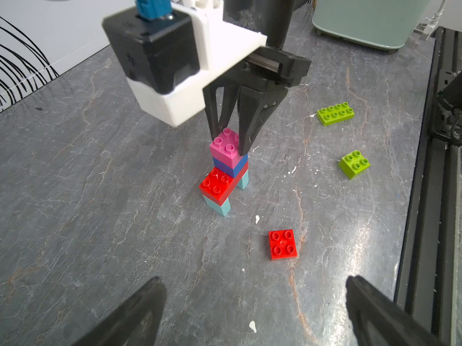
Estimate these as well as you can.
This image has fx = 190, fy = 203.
To bring the tool in line with the pink brick near [224, 146], nudge it left.
The left-right offset of the blue brick near [229, 170] with respect to the end effector is 3.1 centimetres to the left.
The forward offset of the blue brick near [229, 170] from the gripper's fingertips along the tool axis is 14.5 centimetres.
The fingertips would draw even with the long red body brick near [219, 184] after a forward move of 14.2 centimetres.
Distance from the fingertips to the loose red brick near [282, 244]: 15.4 centimetres.
